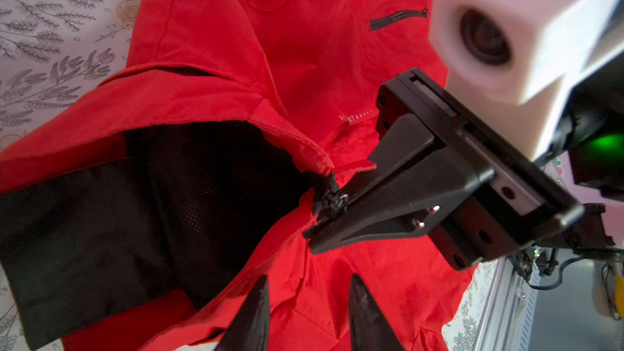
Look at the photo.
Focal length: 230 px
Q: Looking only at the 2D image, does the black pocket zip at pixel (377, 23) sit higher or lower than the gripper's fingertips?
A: higher
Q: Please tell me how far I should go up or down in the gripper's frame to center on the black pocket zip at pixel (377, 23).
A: 8.5 cm up
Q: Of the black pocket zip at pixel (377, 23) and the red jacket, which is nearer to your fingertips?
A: the red jacket
